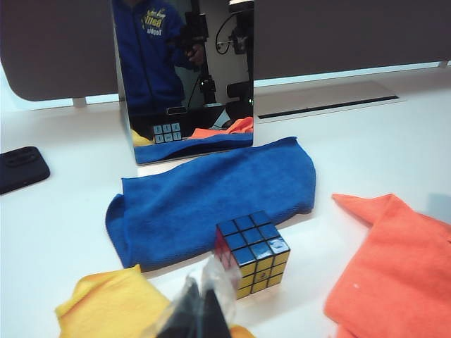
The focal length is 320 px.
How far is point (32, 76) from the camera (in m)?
0.541
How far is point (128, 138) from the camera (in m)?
0.543
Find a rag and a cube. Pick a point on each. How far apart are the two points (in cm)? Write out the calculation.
Rag: at (212, 198), depth ~ 43.3 cm
Cube: at (253, 252), depth ~ 30.7 cm
Offset across the image ~ 6.2 cm
Depth offset = 43.3 - 30.7 = 12.6 cm
Straight-line distance = sqrt(offset across the image**2 + depth offset**2) = sqrt(6.2**2 + 12.6**2) = 14.0 cm
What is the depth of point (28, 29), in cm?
49.7
